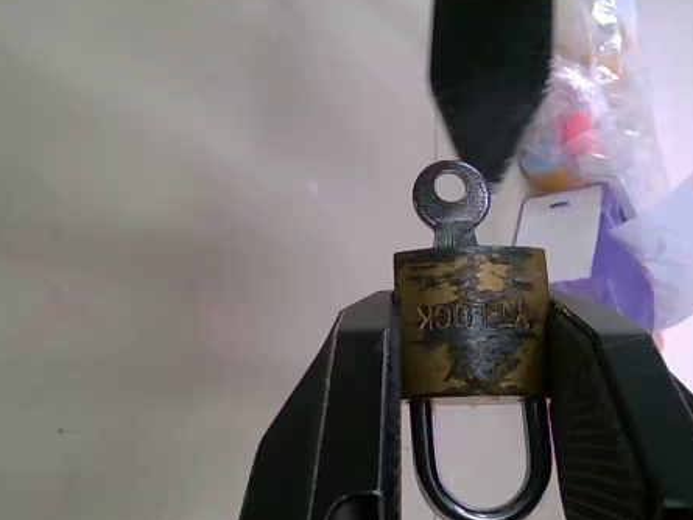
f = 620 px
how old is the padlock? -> Can't tell from the photo
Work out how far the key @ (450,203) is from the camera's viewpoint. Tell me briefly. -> Looks like 105 mm.
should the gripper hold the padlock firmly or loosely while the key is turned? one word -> Firmly
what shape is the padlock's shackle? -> U-shaped
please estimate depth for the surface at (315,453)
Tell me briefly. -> Approximately 64 mm.
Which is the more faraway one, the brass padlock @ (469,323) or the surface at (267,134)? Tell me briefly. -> The more distant is the surface at (267,134).
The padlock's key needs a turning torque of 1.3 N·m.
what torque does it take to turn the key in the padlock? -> It takes 1.3 N·m to turn the key.
